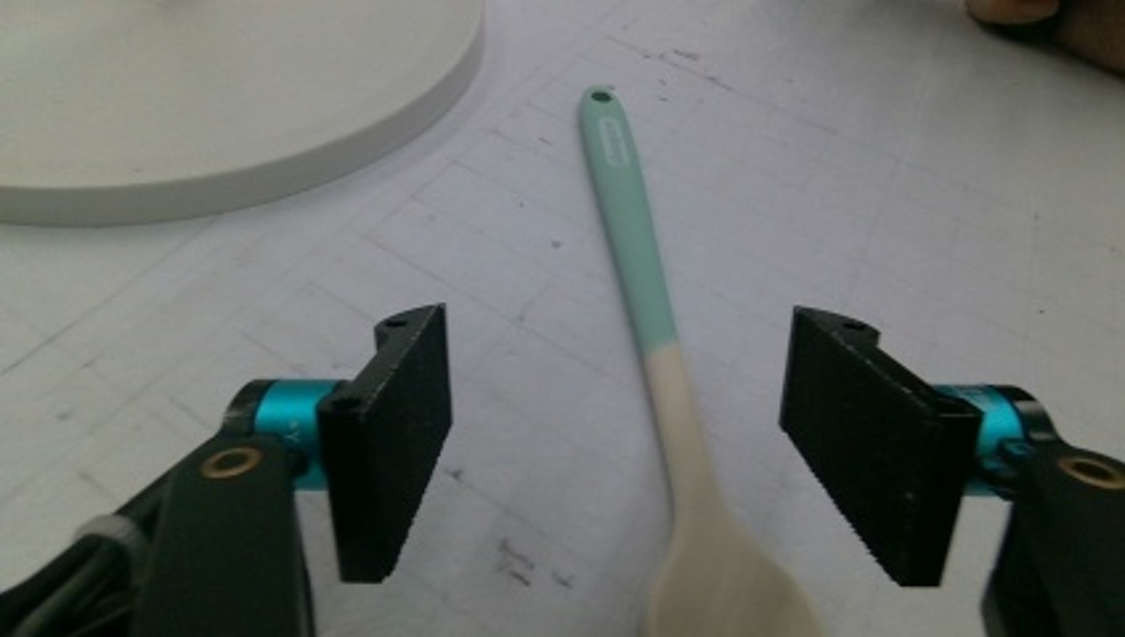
A grasp on the green handle located at <606, 136> requires a jaw opening of about 0.5 inches.
The green handle located at <606, 136> has a depth from the camera of 7.1 inches.
Measured in 3D, the distance from the white stand located at <189, 107> to the green handle located at <606, 136> is 4.7 inches.
The white stand located at <189, 107> sits 6.2 inches from the camera.
